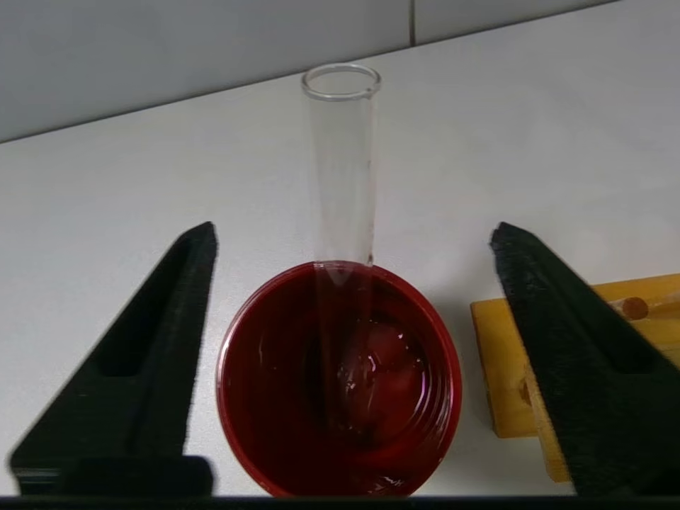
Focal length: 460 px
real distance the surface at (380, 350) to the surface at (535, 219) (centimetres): 10.6
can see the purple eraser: no
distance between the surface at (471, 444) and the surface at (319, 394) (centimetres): 7.7
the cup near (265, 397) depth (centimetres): 18.4
